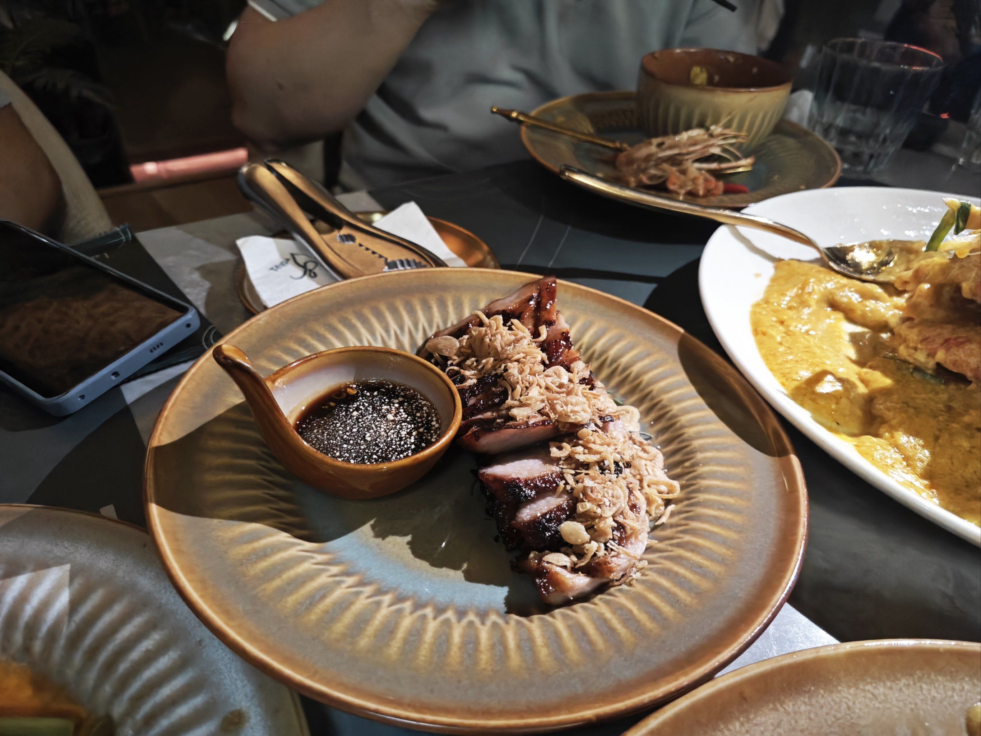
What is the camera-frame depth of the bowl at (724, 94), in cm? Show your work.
Edge pixels: (637, 83), (785, 107)
Real size across the line of sight ~ 12.7 cm
Apparent size = sqrt((785 - 637)**2 + (107 - 83)**2) = 150 px
Focal length ~ 650 px
Distance = focal length * real size / apparent size = 650 * 12.7 / 150 = 55.0 cm
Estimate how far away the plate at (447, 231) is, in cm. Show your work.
Edge pixels: (236, 290), (485, 242)
Real size across the line of sight ~ 14.7 cm
Apparent size = sqrt((485 - 236)**2 + (290 - 242)**2) = 254 px
Distance = focal length * real size / apparent size = 650 * 14.7 / 254 = 37.6 cm
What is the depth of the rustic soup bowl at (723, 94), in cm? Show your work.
Edge pixels: (637, 83), (786, 107)
Real size across the line of sight ~ 12.7 cm
Apparent size = sqrt((786 - 637)**2 + (107 - 83)**2) = 151 px
Distance = focal length * real size / apparent size = 650 * 12.7 / 151 = 54.7 cm
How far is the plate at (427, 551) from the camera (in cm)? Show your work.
Edge pixels: (143, 497), (805, 497)
Real size across the line of sight ~ 26.9 cm
Apparent size = 805 - 143 = 662 px
Distance = focal length * real size / apparent size = 650 * 26.9 / 662 = 26.4 cm
